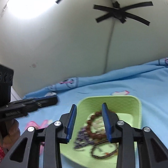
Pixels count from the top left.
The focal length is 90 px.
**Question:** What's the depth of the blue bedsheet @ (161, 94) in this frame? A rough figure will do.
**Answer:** 18 centimeters from the camera.

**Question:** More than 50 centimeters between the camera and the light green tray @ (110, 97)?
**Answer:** no

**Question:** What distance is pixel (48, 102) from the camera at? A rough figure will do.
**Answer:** 16 centimeters, roughly.

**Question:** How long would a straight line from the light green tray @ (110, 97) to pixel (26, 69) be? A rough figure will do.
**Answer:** About 54 centimeters.

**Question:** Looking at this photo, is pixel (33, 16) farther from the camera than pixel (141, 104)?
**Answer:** yes

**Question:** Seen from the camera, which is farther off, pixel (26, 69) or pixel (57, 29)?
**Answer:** Pixel (26, 69) is further away.

